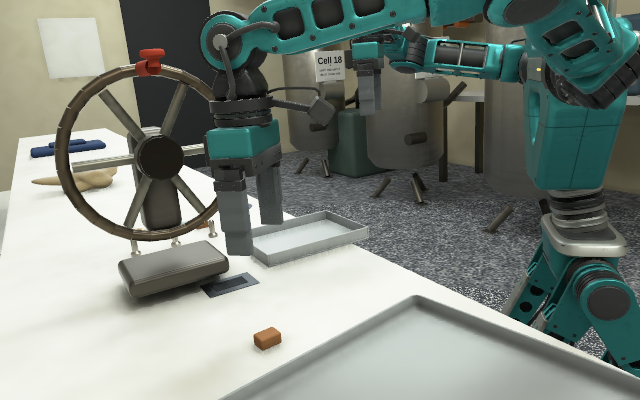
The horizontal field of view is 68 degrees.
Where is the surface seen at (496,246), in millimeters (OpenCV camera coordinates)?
(1133, 298, 3064)

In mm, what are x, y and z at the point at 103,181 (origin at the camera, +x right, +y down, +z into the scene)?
(-717, -61, 1581)

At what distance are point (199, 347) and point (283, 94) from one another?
6.634 metres

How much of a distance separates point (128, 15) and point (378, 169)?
3527 mm

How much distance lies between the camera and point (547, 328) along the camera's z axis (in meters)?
0.907

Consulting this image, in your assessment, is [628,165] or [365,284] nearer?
[365,284]

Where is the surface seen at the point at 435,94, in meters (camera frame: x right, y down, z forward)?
(0.900, -0.822, 3.721)

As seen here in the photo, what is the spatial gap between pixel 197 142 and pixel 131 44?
56.64 inches

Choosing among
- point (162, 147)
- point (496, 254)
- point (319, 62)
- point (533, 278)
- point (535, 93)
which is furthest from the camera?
point (319, 62)

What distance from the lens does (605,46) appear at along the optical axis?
1.823ft

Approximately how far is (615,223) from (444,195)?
137.5 cm

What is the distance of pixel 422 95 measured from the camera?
3725mm

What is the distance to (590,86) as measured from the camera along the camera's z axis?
0.615 m

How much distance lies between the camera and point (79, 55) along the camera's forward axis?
5562 millimetres

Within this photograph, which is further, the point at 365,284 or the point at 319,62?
the point at 319,62

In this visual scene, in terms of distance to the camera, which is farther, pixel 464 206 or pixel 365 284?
pixel 464 206

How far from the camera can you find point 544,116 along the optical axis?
82.4cm

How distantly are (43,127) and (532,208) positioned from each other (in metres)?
5.261

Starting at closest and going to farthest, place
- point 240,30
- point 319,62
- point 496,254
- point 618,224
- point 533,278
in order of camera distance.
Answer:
point 240,30 < point 533,278 < point 496,254 < point 618,224 < point 319,62

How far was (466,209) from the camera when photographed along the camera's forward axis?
151.86 inches

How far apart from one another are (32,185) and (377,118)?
2.741 m

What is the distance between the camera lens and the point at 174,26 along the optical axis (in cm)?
603.2

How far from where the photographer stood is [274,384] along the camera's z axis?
1.677 ft
